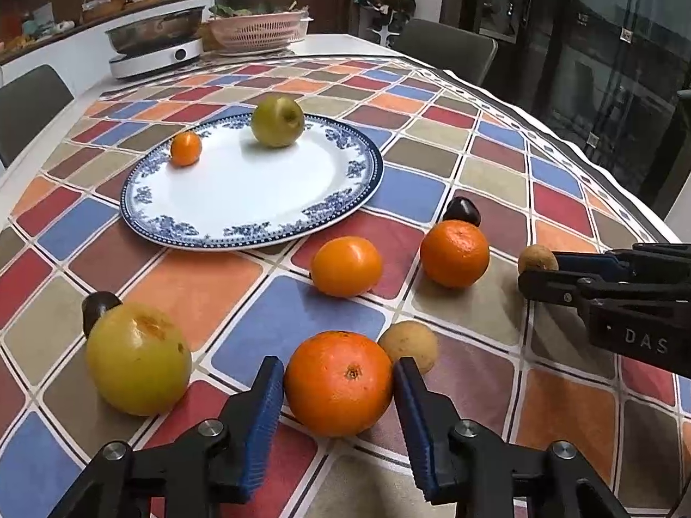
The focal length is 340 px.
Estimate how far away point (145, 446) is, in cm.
12.0
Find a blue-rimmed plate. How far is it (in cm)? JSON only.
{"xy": [246, 194], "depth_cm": 24.0}
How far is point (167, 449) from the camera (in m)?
0.07
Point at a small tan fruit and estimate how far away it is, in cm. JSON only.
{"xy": [403, 339], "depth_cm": 14.1}
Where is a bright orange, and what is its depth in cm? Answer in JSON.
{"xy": [337, 376], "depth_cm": 10.9}
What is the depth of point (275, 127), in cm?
26.8
